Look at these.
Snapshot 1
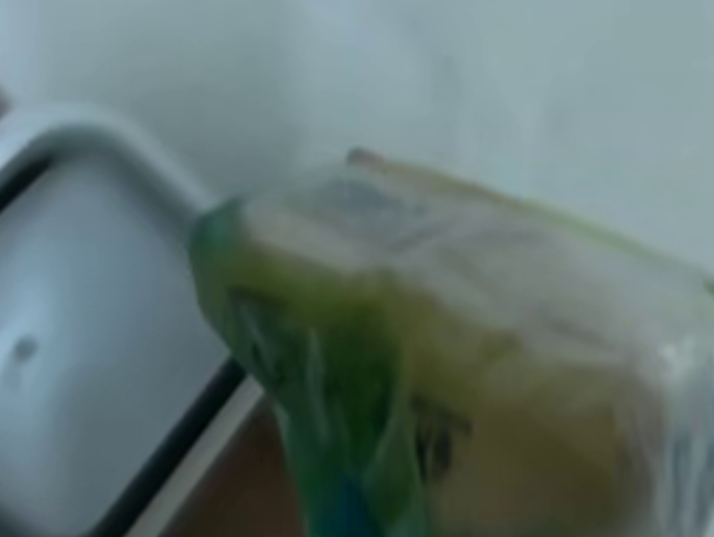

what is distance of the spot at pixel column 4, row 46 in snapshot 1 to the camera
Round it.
12 inches

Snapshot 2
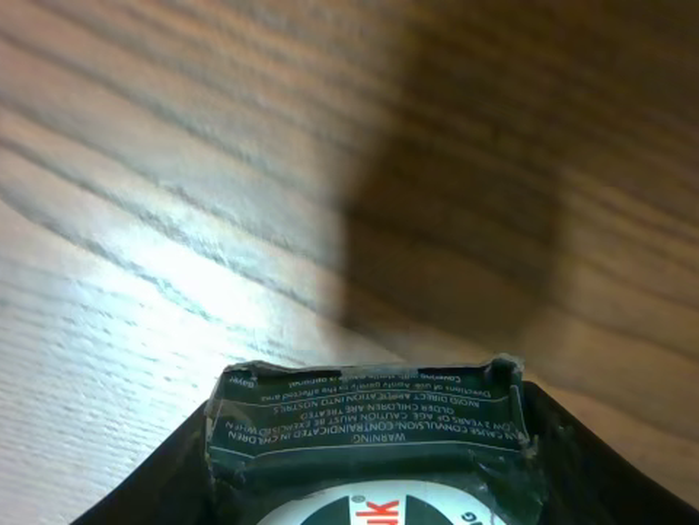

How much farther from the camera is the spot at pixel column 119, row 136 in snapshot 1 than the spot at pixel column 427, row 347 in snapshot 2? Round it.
3 inches

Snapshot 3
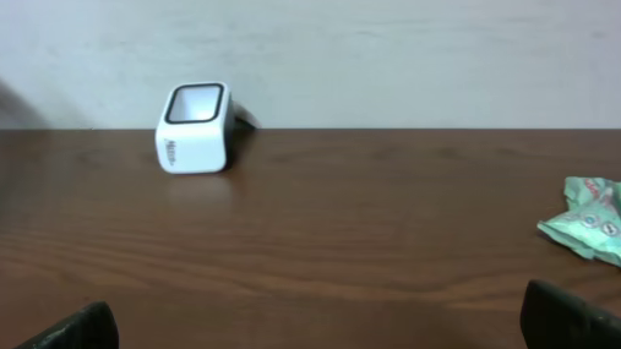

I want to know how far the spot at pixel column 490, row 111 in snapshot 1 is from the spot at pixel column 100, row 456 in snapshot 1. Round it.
5 inches

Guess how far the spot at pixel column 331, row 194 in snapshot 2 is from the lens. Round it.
6 inches

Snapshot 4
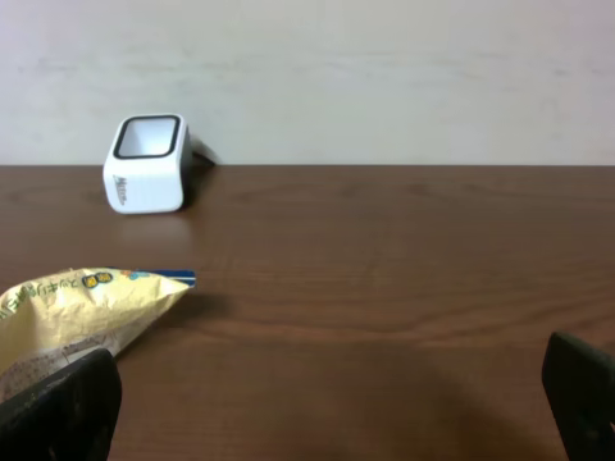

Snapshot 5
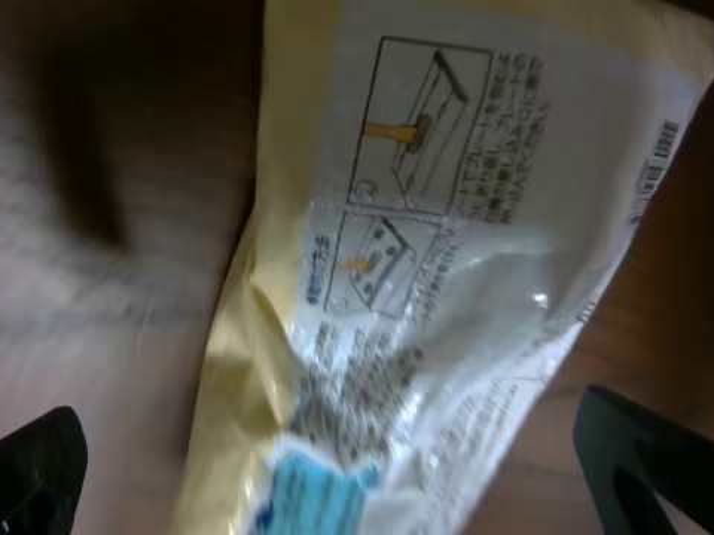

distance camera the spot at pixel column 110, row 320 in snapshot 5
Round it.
5 inches

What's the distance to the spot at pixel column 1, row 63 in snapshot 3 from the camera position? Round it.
25 inches

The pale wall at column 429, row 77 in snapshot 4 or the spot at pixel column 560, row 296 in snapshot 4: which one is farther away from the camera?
the pale wall at column 429, row 77 in snapshot 4

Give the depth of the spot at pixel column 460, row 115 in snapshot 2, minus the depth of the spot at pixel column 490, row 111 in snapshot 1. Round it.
-4 inches

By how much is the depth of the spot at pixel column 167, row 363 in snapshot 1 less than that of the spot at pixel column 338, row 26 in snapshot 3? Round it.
13 inches

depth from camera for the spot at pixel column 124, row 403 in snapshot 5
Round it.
6 inches

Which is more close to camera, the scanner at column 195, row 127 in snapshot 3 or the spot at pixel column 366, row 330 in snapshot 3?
the spot at pixel column 366, row 330 in snapshot 3

